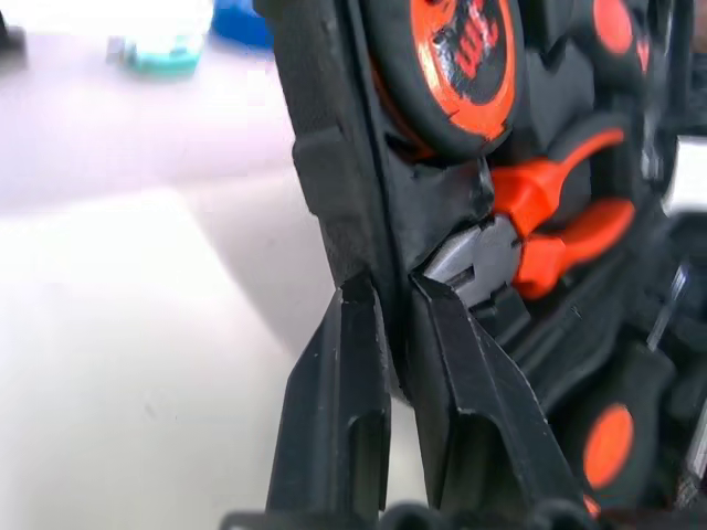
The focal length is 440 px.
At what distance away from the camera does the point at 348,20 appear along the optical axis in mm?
81

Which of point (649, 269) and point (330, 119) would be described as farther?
point (649, 269)

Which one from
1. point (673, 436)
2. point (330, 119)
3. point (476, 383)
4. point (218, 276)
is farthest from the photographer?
point (218, 276)

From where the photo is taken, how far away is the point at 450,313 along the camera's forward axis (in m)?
0.078

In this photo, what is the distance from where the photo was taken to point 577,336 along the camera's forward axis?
13.6cm

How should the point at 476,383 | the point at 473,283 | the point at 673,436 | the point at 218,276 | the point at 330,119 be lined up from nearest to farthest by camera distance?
the point at 476,383 < the point at 330,119 < the point at 473,283 < the point at 673,436 < the point at 218,276

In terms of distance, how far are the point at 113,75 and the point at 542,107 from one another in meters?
0.319

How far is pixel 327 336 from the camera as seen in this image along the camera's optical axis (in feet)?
0.244

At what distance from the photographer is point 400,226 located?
93mm

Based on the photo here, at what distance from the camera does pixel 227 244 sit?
19.1cm

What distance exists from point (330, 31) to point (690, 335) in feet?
0.534

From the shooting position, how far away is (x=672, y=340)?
0.154 meters

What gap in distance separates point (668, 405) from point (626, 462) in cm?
3.1

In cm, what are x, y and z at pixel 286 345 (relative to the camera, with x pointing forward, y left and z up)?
(15.5, 2.4, -2.8)

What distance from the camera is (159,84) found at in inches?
12.91

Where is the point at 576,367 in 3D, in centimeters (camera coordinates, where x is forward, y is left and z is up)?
(13.1, -6.7, -3.0)

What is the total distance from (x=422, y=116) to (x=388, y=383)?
57mm

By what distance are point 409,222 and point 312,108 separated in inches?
1.24

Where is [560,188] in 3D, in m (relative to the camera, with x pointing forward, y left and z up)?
(0.134, -0.064, 0.024)

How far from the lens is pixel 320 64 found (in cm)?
8.3

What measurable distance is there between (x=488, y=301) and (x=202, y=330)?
0.316 ft

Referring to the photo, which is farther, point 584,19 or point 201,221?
point 201,221

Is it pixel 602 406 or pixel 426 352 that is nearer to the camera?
pixel 426 352
